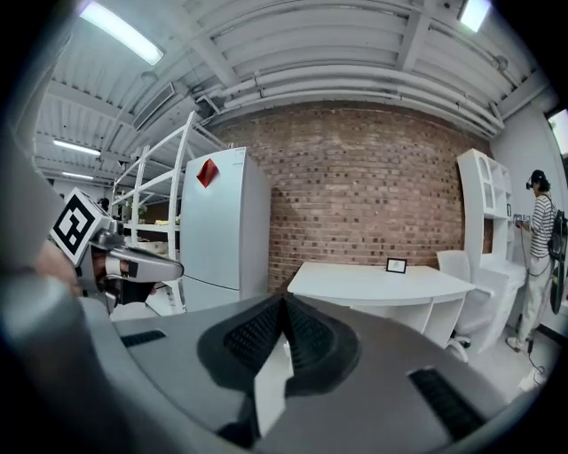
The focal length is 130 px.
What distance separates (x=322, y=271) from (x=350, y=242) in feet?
1.335

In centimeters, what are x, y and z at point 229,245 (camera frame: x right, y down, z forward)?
(-31.3, 9.3, 71.7)

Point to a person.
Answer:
(540,239)

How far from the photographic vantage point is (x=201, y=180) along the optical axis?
749 millimetres

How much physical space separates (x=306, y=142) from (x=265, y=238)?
1.041 meters

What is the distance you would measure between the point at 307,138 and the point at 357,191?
0.730m

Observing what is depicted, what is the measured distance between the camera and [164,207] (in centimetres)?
182.5

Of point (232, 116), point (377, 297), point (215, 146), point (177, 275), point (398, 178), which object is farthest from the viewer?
point (232, 116)

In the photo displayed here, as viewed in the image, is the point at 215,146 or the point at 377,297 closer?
the point at 377,297

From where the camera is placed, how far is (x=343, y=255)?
3.756 feet

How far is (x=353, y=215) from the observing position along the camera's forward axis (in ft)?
3.683

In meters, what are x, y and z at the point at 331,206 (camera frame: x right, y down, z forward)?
(0.419, -0.205, 1.170)

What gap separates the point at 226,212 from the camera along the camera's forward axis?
2.361 feet

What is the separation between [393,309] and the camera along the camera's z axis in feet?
2.925

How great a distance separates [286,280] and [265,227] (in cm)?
56.8

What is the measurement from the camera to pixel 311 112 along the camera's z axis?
1.207m

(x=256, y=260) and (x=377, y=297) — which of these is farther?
(x=256, y=260)

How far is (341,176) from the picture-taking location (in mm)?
1146
